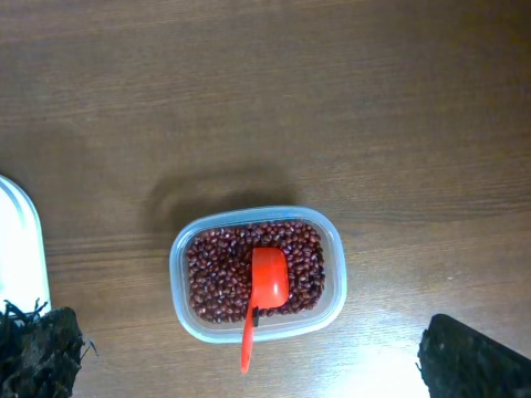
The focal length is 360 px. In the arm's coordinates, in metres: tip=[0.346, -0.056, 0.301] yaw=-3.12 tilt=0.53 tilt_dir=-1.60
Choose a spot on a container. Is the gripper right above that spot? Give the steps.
Container: pixel (340, 275)
Spot straight below the gripper: (248, 260)
Error right in the picture ~ 0.085 m
Error up in the picture ~ -0.013 m
Picture right, in the arm's axes = (cos(yaw), sin(yaw)) = (cos(-3.12), sin(-3.12)) = (-1.000, -0.022)
Picture up, in the arm's axes = (-sin(yaw), cos(yaw)) = (0.022, -1.000)
Move = error right * picture right + error up * picture up = 0.085 * (-1.000, -0.022) + (-0.013) * (0.022, -1.000) = (-0.085, 0.011) m
Goal = tip + move = (0.346, -0.056) + (-0.085, 0.011) = (0.261, -0.045) m
Length of the move = sqrt((-0.085)**2 + 0.011**2) = 0.086 m
Lined up (within 0.02 m)? 0.086 >= 0.02, so no
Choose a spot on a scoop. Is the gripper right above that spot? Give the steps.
Scoop: pixel (268, 275)
Spot straight below the gripper: (248, 260)
Error right in the picture ~ 0.018 m
Error up in the picture ~ -0.012 m
Picture right, in the arm's axes = (cos(yaw), sin(yaw)) = (cos(-3.12), sin(-3.12)) = (-1.000, -0.022)
Picture up, in the arm's axes = (-sin(yaw), cos(yaw)) = (0.022, -1.000)
Move = error right * picture right + error up * picture up = 0.018 * (-1.000, -0.022) + (-0.012) * (0.022, -1.000) = (-0.018, 0.012) m
Goal = tip + move = (0.346, -0.056) + (-0.018, 0.012) = (0.328, -0.044) m
Length of the move = sqrt((-0.018)**2 + 0.012**2) = 0.022 m
Lined up (within 0.02 m)? 0.022 >= 0.02, so no
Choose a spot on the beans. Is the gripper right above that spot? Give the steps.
Beans: pixel (220, 271)
Spot straight below the gripper: (248, 260)
Error right in the picture ~ -0.027 m
Error up in the picture ~ -0.011 m
Picture right, in the arm's axes = (cos(yaw), sin(yaw)) = (cos(-3.12), sin(-3.12)) = (-1.000, -0.022)
Picture up, in the arm's axes = (-sin(yaw), cos(yaw)) = (0.022, -1.000)
Move = error right * picture right + error up * picture up = -0.027 * (-1.000, -0.022) + (-0.011) * (0.022, -1.000) = (0.027, 0.012) m
Goal = tip + move = (0.346, -0.056) + (0.027, 0.012) = (0.373, -0.044) m
Length of the move = sqrt(0.027**2 + 0.012**2) = 0.030 m
Lined up (within 0.02 m)? 0.030 >= 0.02, so no
